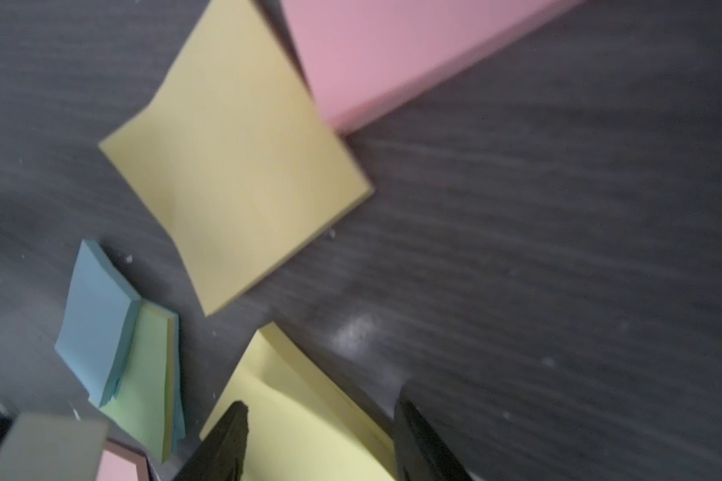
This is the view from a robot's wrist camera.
> Placing cropped thumbnails of the curled yellow page at (230, 158) and the pink page at (378, 49) side by side in their original left-to-right order, which would be at the left end, the curled yellow page at (230, 158) or the pink page at (378, 49)?
the curled yellow page
> Advising a photographer using on-camera flash on two matching objects: which risks being overexposed, the curled yellow page at (230, 158) or the pink page at (378, 49)?
the pink page
> In a left-right mirrored copy of the photo, which side of the curled yellow page at (230, 158) is the pink page at (378, 49) on, left or right?
left
> Is it false that the curled yellow page at (230, 158) is closer to the camera than the pink page at (378, 49)?
yes
